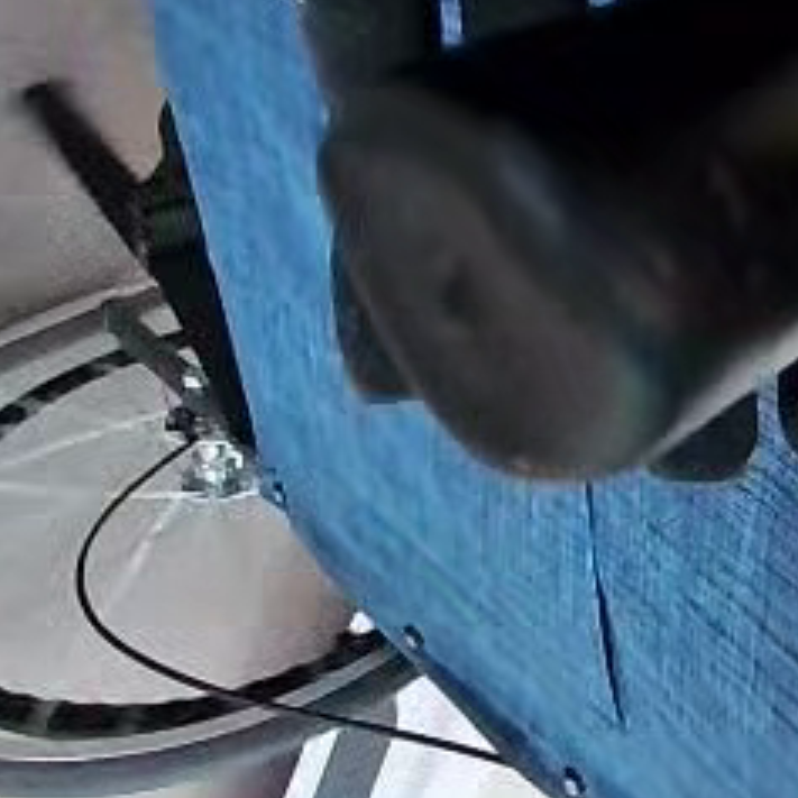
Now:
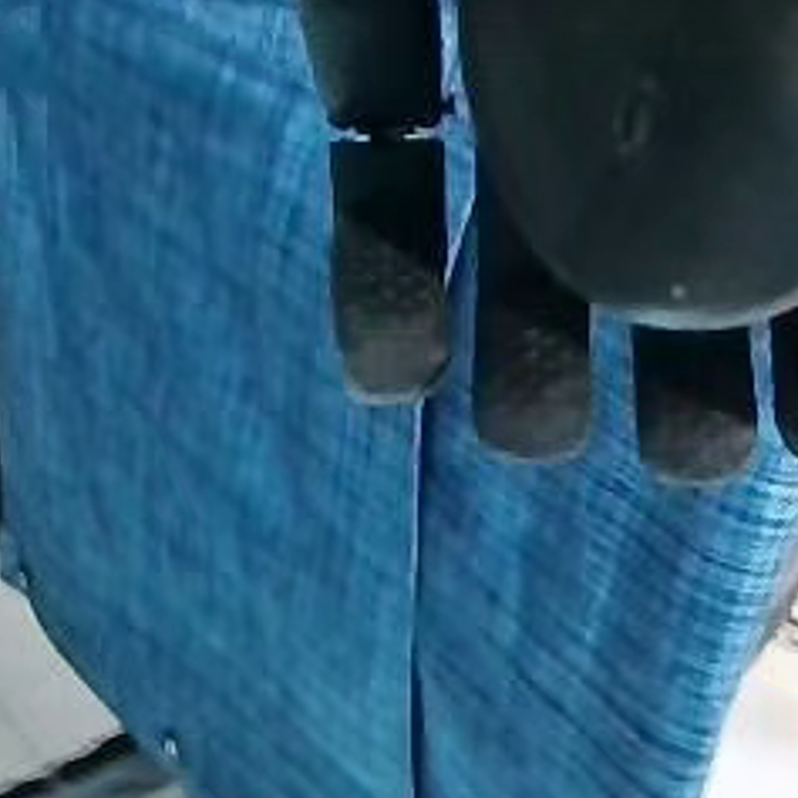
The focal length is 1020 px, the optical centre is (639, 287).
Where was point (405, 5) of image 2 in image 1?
on the gripper
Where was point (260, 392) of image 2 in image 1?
hidden
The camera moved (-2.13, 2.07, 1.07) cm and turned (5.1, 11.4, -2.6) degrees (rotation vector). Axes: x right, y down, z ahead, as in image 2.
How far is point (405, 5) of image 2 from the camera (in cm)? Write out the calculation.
In image 1: it moves with the camera, so can't triangulate
Estimated depth ≈ 11.2 cm
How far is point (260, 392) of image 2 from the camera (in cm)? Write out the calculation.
In image 1: hidden, so can't triangulate
Estimated depth ≈ 33.5 cm
